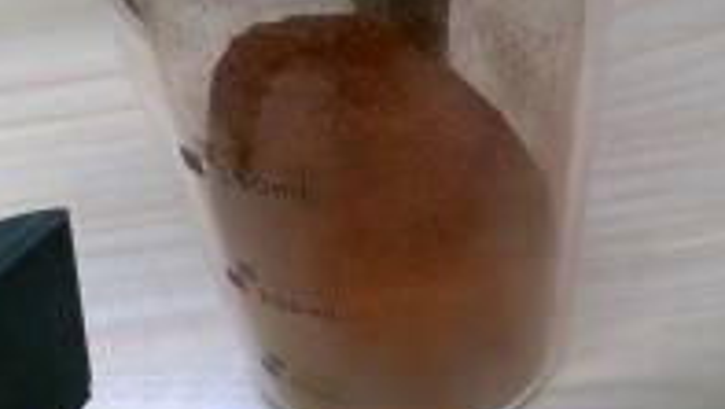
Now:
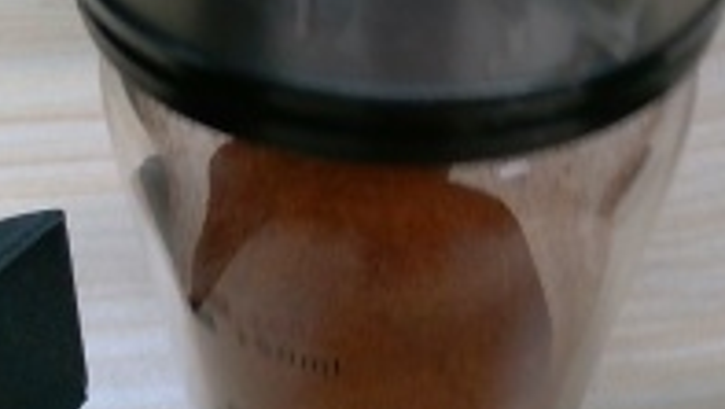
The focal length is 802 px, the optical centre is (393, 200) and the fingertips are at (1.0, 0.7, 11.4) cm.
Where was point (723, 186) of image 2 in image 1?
out of view
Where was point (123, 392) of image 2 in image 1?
[171, 300]
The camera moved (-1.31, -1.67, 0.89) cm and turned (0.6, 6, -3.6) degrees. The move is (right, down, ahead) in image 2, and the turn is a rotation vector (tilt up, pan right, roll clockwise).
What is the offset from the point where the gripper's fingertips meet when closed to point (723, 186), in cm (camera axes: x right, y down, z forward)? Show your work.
Match in image 1: out of view, so can't triangulate
Estimated depth ≈ 18.8 cm
Right of the camera = (x - centre x) · depth / focal length = (723 - 393) · 18.8 / 802 = 7.7 cm
Down from the camera = (y - centre y) · depth / focal length = (186 - 200) · 18.8 / 802 = -0.3 cm
From the fingertips = (right, down, depth) - fingertips = (7.7, -0.3, 18.8) - (1.0, 0.7, 11.4) = (6.7, -1.0, 7.4) cm
Would closing now pinch that exact spot? no
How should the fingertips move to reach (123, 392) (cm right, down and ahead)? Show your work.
Match in image 1: (171, 300)
Lens distortion: small
Corrected for the turn = (171, 300) rotated by (-0.6, -6, 3.6) degrees = (71, 295)
Disparity in y = 295 - 392 = -97 px
Pixels from centre = 295 - 200 = 95 px
Depth = (focal length · move down - pixels from centre · move ahead) / disparity = (802 · (-1.67) - 95 · 0.89) / (-97) = (-1339.34 - 84.55) / (-97) = -1423.89 / (-97) = 14.7 cm
Right of the camera = (x - centre x) · depth / focal length = (123 - 393) · 14.7 / 802 = -4.9 cm
Down from the camera = (y - centre y) · depth / focal length = (392 - 200) · 14.7 / 802 = 3.5 cm
From the fingertips = (right, down, depth) - fingertips = (-4.9, 3.5, 14.7) - (1.0, 0.7, 11.4) = (-5.9, 2.8, 3.3) cm
Would closing now pinch that exact spot? no
